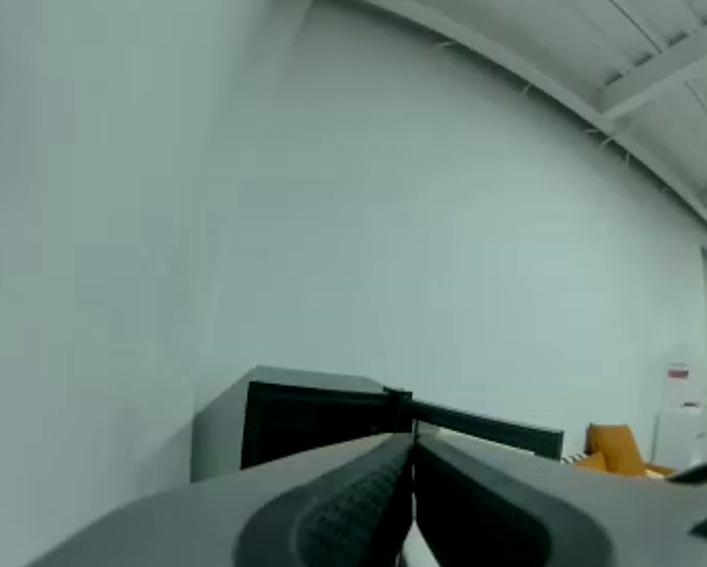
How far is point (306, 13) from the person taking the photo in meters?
1.24

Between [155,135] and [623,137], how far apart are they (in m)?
2.62

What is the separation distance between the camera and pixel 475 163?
1.34 metres

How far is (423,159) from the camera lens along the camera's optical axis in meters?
1.27

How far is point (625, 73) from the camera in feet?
4.21

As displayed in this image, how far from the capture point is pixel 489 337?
3.924ft

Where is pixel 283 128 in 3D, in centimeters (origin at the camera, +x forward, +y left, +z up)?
(113.3, 28.3, 59.3)

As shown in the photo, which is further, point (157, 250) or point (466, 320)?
point (466, 320)

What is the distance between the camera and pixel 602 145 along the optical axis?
5.584 feet

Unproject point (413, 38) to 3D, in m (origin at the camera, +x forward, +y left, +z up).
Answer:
(1.413, -0.285, 1.353)

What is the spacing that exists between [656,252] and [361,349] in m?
2.39

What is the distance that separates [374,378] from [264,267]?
525 mm

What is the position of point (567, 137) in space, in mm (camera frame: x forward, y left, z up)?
(1612, -1374, 971)

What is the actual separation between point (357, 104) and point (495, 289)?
1012 millimetres

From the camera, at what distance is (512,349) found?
1216mm

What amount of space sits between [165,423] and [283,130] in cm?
106.9

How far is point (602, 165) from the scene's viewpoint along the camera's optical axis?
166.8cm

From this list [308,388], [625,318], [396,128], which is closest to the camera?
[308,388]

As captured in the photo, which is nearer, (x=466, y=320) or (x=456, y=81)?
(x=466, y=320)

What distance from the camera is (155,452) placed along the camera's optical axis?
0.78m

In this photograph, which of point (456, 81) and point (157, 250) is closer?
point (157, 250)

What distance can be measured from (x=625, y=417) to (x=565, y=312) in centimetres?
85.8

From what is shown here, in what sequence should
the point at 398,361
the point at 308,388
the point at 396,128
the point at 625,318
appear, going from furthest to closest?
the point at 625,318 → the point at 396,128 → the point at 398,361 → the point at 308,388
